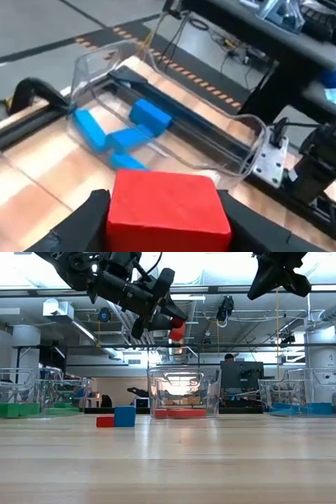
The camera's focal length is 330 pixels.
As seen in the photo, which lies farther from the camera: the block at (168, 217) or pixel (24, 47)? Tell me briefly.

That would be pixel (24, 47).

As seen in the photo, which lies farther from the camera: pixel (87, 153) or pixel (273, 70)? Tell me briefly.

That would be pixel (273, 70).

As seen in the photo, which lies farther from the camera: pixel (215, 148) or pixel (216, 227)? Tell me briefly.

That would be pixel (215, 148).

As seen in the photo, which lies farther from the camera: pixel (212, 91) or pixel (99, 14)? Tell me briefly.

That would be pixel (99, 14).

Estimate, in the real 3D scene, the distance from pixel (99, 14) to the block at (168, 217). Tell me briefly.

Estimated: 340.5 cm.

